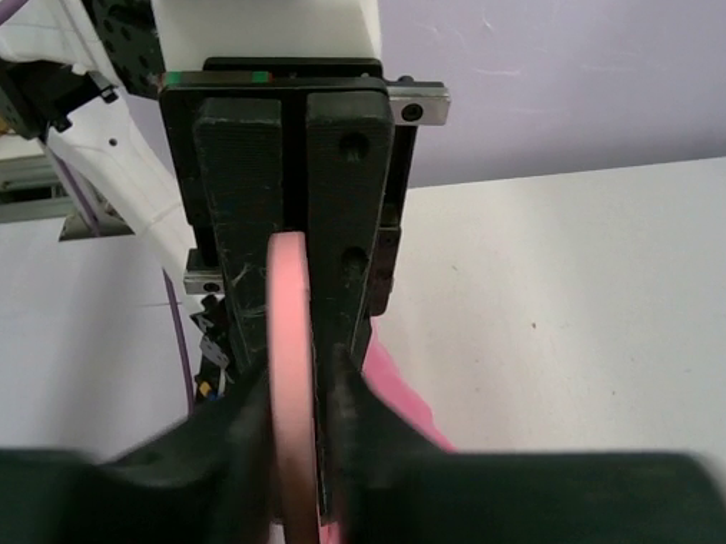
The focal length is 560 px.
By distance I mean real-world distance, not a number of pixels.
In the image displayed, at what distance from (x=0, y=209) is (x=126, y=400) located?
47.1 centimetres

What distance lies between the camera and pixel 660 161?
826 mm

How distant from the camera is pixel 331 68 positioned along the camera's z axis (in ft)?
0.515

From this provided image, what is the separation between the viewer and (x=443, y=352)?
2.013ft

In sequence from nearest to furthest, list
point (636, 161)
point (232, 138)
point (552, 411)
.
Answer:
point (232, 138)
point (552, 411)
point (636, 161)

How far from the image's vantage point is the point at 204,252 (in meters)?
0.207

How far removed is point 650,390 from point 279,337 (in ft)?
1.808

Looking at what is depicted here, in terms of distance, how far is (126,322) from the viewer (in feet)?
2.241

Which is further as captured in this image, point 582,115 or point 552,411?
point 582,115

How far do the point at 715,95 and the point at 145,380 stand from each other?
0.796 metres

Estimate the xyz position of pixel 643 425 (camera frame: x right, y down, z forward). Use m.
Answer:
(0.267, 0.147, 0.539)

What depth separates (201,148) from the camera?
143 millimetres

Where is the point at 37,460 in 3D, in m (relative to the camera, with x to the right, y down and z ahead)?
(-0.023, 0.013, 0.038)

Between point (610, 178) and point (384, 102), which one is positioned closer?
point (384, 102)

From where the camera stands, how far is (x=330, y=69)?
157mm

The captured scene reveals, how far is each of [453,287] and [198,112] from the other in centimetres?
55.6

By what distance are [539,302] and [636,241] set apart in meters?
0.159

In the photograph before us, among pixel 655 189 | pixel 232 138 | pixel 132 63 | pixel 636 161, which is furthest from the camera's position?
pixel 636 161

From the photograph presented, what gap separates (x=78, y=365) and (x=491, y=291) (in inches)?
19.61

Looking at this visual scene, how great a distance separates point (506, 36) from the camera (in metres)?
0.681

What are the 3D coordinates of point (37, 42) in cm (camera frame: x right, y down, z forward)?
(-21.1, -15.0, 35.6)

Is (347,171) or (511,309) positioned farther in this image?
(511,309)

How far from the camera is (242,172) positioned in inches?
5.79
